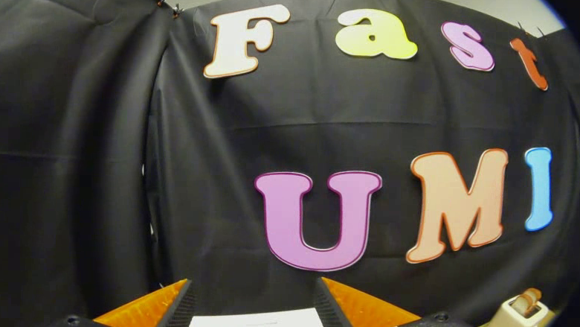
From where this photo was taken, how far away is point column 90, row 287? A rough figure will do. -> 30 centimetres
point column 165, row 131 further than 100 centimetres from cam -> nope
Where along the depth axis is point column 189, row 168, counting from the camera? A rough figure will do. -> 60 centimetres
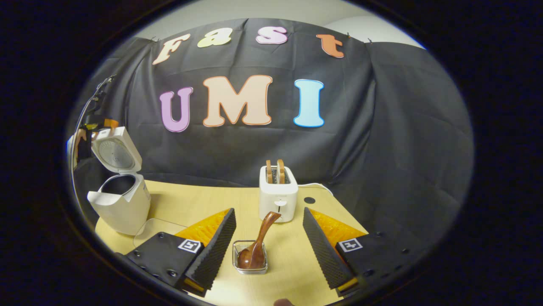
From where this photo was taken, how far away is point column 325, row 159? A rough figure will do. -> 74 centimetres
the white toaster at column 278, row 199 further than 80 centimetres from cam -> nope
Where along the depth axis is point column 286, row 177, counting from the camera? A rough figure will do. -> 51 centimetres
